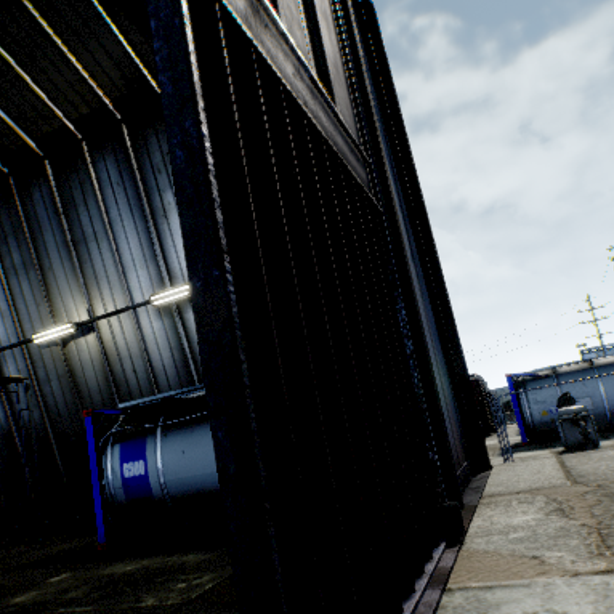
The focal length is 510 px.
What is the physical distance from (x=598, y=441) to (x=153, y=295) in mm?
14305

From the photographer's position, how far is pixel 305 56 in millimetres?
5486

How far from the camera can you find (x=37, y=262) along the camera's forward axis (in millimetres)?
16027

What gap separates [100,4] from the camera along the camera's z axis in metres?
12.5

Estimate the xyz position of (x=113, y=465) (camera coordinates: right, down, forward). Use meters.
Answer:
(-4.22, 3.48, 10.98)

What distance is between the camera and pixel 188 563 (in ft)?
25.0

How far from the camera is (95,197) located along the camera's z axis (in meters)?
15.2

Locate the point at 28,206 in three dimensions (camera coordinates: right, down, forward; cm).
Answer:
(-845, -297, 1601)

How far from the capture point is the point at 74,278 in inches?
615

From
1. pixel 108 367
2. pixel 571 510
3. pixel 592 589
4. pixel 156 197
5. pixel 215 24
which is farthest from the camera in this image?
pixel 108 367

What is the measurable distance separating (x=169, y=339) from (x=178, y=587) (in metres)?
9.07

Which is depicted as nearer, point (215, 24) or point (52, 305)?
point (215, 24)

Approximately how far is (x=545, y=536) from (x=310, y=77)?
5484mm

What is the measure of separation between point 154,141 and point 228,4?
11487mm

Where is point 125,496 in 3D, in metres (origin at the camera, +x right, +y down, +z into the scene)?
(-3.89, 4.09, 10.77)

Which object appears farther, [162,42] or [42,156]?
[42,156]

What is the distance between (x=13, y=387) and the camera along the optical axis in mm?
16747

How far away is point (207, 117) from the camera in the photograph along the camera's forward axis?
3.09 metres

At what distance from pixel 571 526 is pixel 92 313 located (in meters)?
13.8

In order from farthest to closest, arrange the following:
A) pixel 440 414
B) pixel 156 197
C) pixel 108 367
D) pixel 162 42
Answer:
pixel 108 367 → pixel 156 197 → pixel 440 414 → pixel 162 42

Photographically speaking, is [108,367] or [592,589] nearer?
[592,589]

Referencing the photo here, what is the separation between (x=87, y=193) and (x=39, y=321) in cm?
434

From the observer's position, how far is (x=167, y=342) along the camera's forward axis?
48.1 ft
